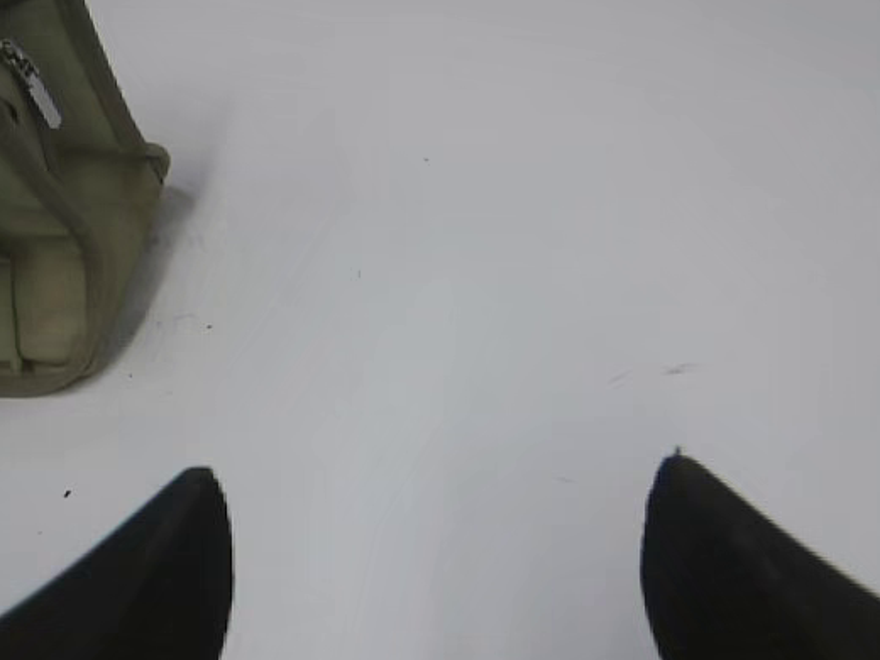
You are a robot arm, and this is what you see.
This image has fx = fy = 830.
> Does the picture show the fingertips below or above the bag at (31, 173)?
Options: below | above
below
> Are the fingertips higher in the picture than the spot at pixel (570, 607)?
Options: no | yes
yes
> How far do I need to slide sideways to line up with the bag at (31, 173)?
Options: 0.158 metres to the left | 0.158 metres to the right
0.158 metres to the left
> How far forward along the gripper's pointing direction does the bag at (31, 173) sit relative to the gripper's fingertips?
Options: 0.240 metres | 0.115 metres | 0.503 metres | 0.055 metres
0.240 metres
